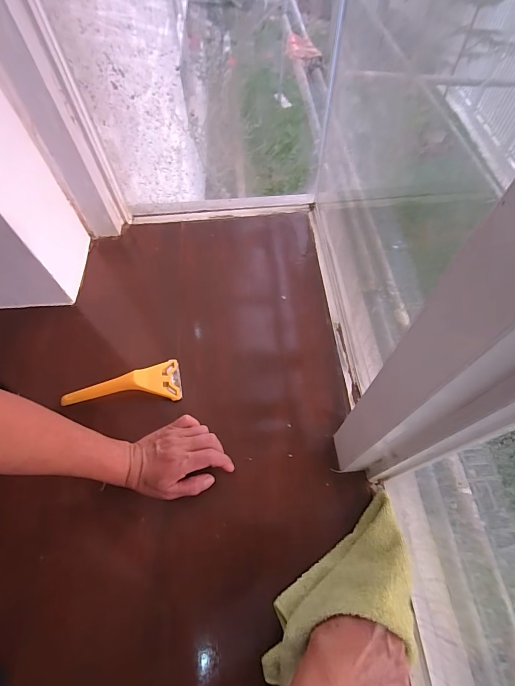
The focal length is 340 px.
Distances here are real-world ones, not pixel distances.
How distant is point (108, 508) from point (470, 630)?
0.902m

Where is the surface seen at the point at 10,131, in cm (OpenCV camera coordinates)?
(-33.4, -28.7, 46.2)

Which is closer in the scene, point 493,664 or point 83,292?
point 83,292

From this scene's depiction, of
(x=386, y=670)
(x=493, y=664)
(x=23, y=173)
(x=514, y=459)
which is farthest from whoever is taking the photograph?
(x=493, y=664)

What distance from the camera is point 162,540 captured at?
68.9cm

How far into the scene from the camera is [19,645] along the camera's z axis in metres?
0.538

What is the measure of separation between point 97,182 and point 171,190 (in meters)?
0.123

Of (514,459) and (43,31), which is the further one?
(43,31)

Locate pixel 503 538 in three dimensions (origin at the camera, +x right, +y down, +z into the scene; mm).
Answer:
(1481, 1180, 2049)

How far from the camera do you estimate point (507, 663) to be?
0.800m

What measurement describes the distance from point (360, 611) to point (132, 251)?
23.89 inches

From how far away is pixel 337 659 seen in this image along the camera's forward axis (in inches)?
10.19

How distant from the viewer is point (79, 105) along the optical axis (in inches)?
18.82

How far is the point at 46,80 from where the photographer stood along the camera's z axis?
1.387ft

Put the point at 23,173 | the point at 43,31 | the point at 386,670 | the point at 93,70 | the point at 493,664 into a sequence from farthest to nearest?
the point at 493,664 > the point at 23,173 > the point at 93,70 > the point at 43,31 > the point at 386,670

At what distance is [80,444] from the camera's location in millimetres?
346

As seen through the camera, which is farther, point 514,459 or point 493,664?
point 493,664

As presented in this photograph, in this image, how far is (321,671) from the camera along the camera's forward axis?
253 millimetres

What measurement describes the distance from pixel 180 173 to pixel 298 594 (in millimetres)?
622

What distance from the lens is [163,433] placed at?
0.424 metres

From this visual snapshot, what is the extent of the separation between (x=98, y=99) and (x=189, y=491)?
1.776 feet

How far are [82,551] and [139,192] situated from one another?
0.682 m

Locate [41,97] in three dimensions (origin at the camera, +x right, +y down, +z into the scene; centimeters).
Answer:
(-27.1, -30.9, 42.8)
